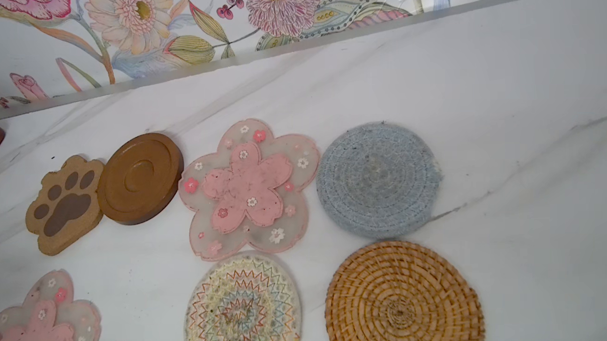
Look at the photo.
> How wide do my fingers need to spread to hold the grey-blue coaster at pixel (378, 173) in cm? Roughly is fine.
10
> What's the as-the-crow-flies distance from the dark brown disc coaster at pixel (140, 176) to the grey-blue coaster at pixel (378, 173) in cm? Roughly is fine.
26
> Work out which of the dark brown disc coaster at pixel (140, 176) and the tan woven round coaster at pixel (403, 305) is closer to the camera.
tan woven round coaster
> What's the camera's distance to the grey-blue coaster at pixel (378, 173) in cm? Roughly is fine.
28
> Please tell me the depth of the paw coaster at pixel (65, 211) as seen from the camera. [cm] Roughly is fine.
38
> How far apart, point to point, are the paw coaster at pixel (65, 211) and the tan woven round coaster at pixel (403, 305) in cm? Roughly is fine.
38
